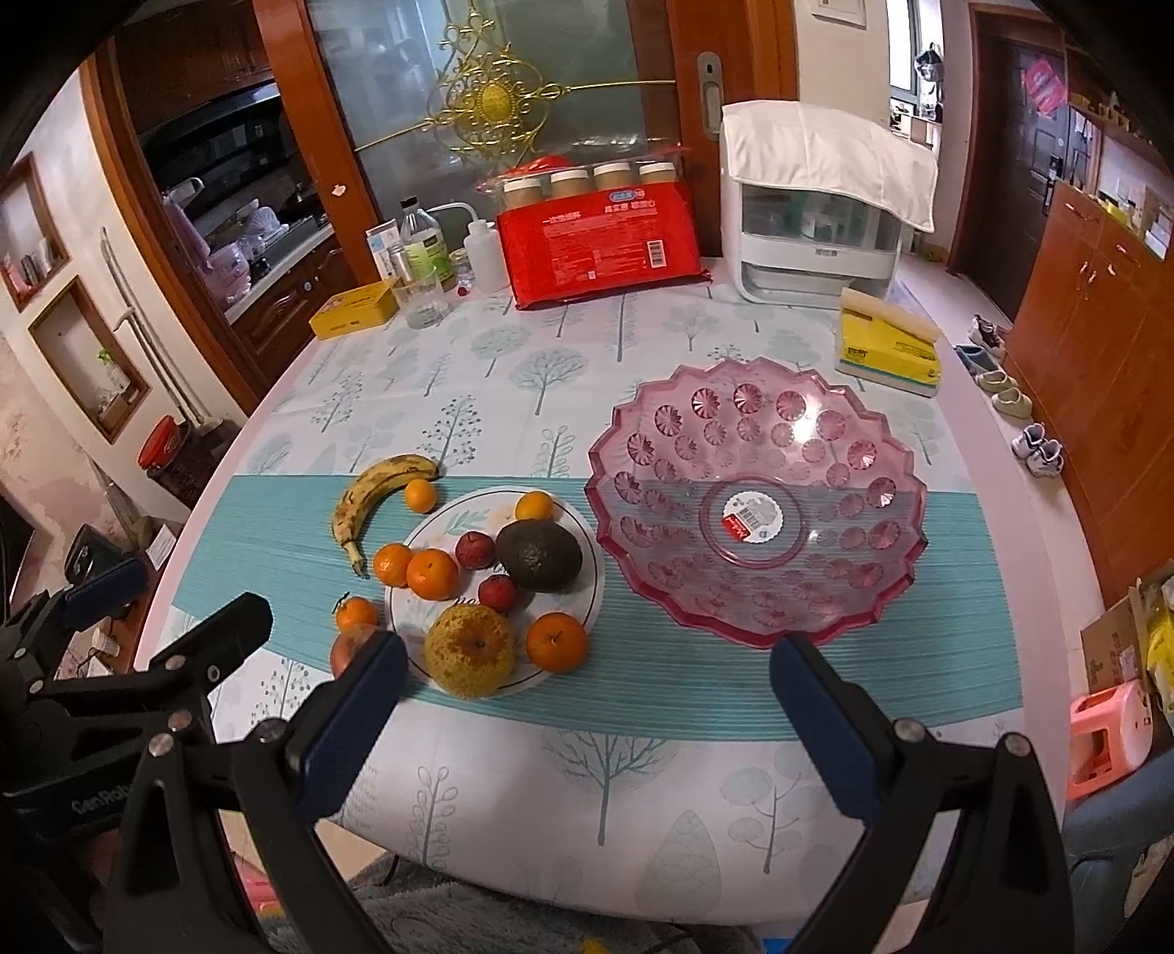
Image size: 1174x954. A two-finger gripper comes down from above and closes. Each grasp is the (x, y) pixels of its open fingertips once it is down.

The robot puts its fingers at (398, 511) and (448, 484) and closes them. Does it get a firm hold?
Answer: Yes

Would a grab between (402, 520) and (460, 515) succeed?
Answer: No

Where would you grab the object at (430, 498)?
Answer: [[398, 506], [453, 499]]

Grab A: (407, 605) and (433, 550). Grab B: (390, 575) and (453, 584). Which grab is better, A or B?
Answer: A

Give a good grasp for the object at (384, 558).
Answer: [[403, 619], [434, 538]]

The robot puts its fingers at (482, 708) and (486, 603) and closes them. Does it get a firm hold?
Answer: Yes

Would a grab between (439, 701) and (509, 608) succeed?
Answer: Yes

